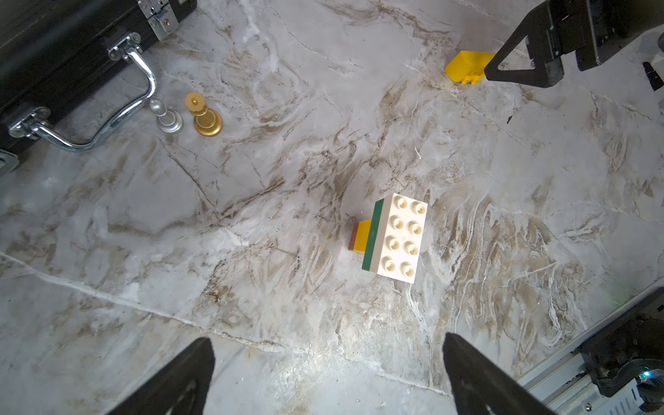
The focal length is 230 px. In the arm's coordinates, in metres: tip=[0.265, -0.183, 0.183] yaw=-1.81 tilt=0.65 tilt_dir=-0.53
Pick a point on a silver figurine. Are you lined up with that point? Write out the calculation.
Silver figurine: at (166, 119)
Where the gripper would land if lowered straight down: (295, 286)
Gap right in the image ~ -0.136 m
Gap up in the image ~ 0.164 m
Image right, in the arm's axes = (cos(yaw), sin(yaw)) = (cos(-1.81), sin(-1.81)) = (-0.237, -0.972)
Image up, in the arm's axes = (-sin(yaw), cos(yaw)) = (0.972, -0.237)
Move = gap right * image right + gap up * image up = -0.136 * (-0.237, -0.972) + 0.164 * (0.972, -0.237) = (0.192, 0.093) m
Goal = tip + move = (0.265, -0.183) + (0.192, 0.093) = (0.457, -0.090) m
Distance to move = sqrt(0.192**2 + 0.093**2) = 0.213 m
Lined up (within 0.02 m)? 0.213 >= 0.02, so no
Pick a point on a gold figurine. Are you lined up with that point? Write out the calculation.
Gold figurine: at (204, 117)
Where the gripper would land if lowered straight down: (295, 286)
Gap right in the image ~ -0.097 m
Gap up in the image ~ 0.165 m
Image right, in the arm's axes = (cos(yaw), sin(yaw)) = (cos(-1.81), sin(-1.81)) = (-0.237, -0.972)
Image up, in the arm's axes = (-sin(yaw), cos(yaw)) = (0.972, -0.237)
Move = gap right * image right + gap up * image up = -0.097 * (-0.237, -0.972) + 0.165 * (0.972, -0.237) = (0.183, 0.055) m
Goal = tip + move = (0.265, -0.183) + (0.183, 0.055) = (0.448, -0.128) m
Distance to move = sqrt(0.183**2 + 0.055**2) = 0.191 m
Lined up (within 0.02 m)? 0.191 >= 0.02, so no
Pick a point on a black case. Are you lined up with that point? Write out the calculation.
Black case: at (54, 46)
Where the gripper would land if lowered straight down: (295, 286)
Gap right in the image ~ -0.202 m
Gap up in the image ~ 0.193 m
Image right, in the arm's axes = (cos(yaw), sin(yaw)) = (cos(-1.81), sin(-1.81)) = (-0.237, -0.972)
Image up, in the arm's axes = (-sin(yaw), cos(yaw)) = (0.972, -0.237)
Move = gap right * image right + gap up * image up = -0.202 * (-0.237, -0.972) + 0.193 * (0.972, -0.237) = (0.235, 0.151) m
Goal = tip + move = (0.265, -0.183) + (0.235, 0.151) = (0.500, -0.032) m
Distance to move = sqrt(0.235**2 + 0.151**2) = 0.279 m
Lined up (within 0.02 m)? 0.279 >= 0.02, so no
